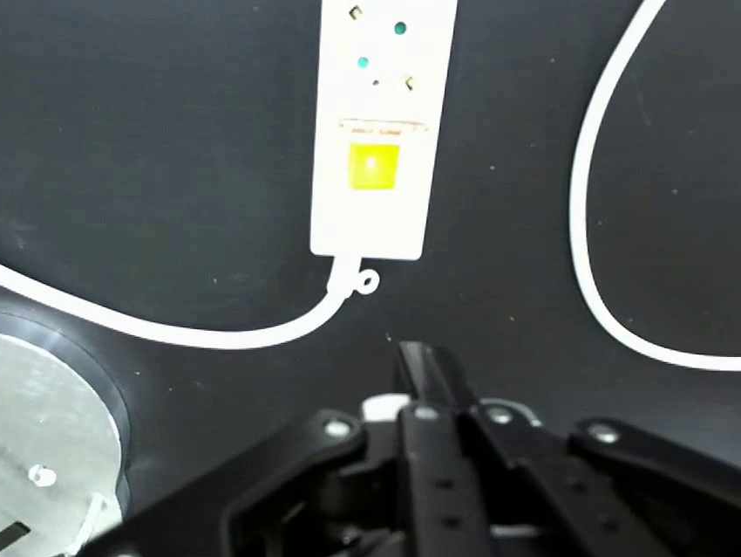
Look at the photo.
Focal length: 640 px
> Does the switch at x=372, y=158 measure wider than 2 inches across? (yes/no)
no
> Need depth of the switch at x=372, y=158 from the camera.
About 10.4 inches from the camera.
